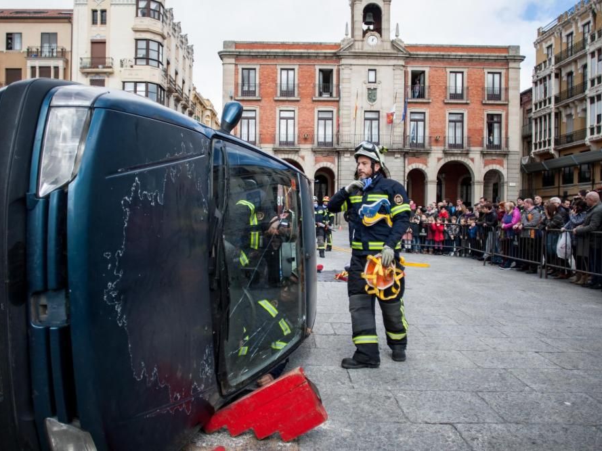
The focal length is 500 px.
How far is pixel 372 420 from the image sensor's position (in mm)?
3088

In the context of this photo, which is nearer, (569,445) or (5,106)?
(5,106)

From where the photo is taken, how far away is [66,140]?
1869mm

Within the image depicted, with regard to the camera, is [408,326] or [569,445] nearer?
[569,445]

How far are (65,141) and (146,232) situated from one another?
480mm

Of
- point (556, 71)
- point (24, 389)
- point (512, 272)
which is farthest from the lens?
point (556, 71)

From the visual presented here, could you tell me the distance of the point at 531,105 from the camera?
50.6 metres

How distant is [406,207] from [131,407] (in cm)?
298

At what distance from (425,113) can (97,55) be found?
25.6m

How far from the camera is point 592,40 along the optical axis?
3747 cm

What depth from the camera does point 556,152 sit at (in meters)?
43.0

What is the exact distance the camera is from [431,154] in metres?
38.6

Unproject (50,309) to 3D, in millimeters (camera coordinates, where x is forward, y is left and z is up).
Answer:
(1828, 932, -312)

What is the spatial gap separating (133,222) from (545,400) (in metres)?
3.06

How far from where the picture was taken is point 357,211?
4419 mm

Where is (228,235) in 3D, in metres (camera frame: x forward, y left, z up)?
(2.83, 0.41, -0.06)

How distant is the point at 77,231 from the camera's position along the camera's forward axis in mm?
1808

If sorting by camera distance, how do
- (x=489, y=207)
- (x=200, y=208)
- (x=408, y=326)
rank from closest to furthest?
1. (x=200, y=208)
2. (x=408, y=326)
3. (x=489, y=207)

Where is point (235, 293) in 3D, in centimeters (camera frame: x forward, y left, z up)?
(291, 39, -40)

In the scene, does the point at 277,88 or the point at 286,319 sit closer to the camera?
the point at 286,319

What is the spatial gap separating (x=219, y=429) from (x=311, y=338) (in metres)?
2.37

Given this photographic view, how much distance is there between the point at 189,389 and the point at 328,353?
7.83 ft

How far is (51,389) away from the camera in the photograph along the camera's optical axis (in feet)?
6.08
